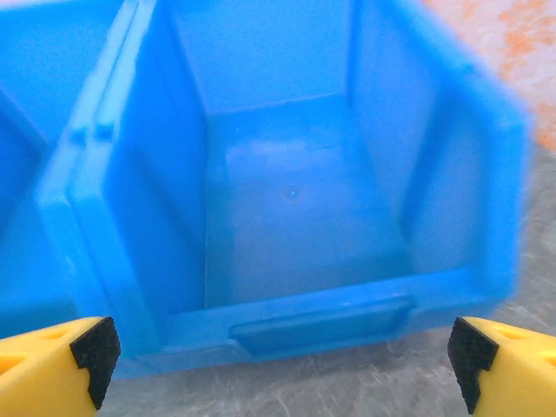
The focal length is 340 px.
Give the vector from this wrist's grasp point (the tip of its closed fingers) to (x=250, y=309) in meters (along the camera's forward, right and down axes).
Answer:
(0.044, -0.013, 0.007)

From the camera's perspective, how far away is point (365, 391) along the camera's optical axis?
16.5 cm

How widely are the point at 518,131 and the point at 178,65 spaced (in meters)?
0.209

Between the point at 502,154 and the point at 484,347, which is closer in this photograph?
the point at 484,347

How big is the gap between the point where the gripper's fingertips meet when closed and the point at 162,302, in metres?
0.068

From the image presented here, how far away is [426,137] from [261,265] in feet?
0.390

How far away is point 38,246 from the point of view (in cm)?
23.8

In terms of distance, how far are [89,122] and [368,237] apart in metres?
0.163

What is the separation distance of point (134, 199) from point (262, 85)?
0.197 m

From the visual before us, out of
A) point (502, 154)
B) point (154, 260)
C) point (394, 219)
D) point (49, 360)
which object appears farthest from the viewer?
point (394, 219)

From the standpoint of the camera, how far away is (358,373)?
0.556ft

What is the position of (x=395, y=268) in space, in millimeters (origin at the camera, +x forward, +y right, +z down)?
(200, 67, 37)

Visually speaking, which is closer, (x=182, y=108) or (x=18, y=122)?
(x=182, y=108)

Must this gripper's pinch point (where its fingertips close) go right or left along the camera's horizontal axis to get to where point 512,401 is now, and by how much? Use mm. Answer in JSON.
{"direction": "right", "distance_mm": 47}

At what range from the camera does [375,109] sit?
228 millimetres

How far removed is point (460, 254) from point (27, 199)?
30.7 centimetres

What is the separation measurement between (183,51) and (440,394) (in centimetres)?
27.5

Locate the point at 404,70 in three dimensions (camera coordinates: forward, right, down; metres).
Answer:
(0.175, 0.064, -0.070)

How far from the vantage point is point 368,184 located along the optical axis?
241 mm

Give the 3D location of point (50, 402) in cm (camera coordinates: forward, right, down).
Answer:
(6.9, -4.7, 4.0)

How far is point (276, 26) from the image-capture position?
0.856 ft

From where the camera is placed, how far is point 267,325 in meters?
0.135

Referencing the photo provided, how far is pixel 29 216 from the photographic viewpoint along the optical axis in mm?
256

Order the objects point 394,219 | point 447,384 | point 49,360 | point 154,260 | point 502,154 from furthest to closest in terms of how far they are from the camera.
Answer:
point 394,219 → point 447,384 → point 154,260 → point 502,154 → point 49,360

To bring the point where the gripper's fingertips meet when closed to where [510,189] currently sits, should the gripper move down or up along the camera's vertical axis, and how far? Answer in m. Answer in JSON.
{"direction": "up", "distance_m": 0.041}

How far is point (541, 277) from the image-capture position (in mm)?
190

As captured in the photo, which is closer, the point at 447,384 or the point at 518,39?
the point at 447,384
